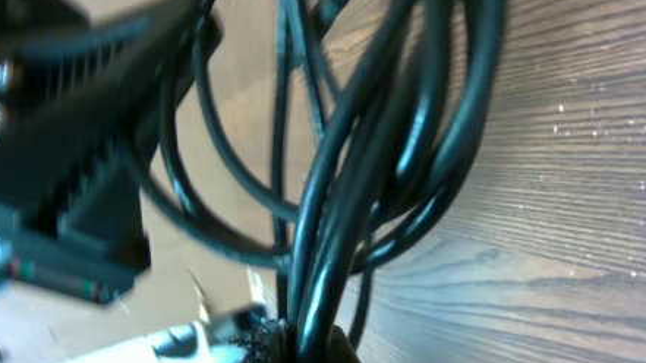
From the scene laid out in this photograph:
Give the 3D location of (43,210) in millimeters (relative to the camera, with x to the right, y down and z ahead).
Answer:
(-82, 8, 136)

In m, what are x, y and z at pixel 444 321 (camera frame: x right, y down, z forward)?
(0.092, 0.105, 0.361)

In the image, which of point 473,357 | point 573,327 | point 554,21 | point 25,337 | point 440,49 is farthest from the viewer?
point 25,337

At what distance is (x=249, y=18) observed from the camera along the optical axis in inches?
22.91

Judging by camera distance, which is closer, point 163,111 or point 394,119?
point 394,119

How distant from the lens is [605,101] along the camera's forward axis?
20.3cm

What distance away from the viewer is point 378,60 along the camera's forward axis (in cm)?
9.1

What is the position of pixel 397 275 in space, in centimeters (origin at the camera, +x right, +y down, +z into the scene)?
(6.3, 8.0, 40.7)

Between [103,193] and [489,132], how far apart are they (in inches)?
8.16

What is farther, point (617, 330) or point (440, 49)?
point (617, 330)

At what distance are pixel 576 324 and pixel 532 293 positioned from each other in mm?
28

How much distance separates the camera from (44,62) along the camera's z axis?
0.482 feet

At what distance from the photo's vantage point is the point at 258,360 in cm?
7.4

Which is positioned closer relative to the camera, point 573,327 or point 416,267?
point 573,327

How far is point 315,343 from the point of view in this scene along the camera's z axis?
80mm

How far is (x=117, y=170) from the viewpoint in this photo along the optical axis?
139mm

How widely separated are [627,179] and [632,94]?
36 millimetres

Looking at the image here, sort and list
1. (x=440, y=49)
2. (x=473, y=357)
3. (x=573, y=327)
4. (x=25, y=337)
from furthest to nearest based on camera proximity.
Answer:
(x=25, y=337), (x=473, y=357), (x=573, y=327), (x=440, y=49)

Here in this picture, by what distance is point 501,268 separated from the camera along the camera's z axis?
288 mm

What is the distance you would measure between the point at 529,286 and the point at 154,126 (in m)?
0.225

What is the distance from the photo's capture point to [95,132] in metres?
0.129

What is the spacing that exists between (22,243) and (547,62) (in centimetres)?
22.4

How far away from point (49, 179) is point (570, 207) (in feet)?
0.729
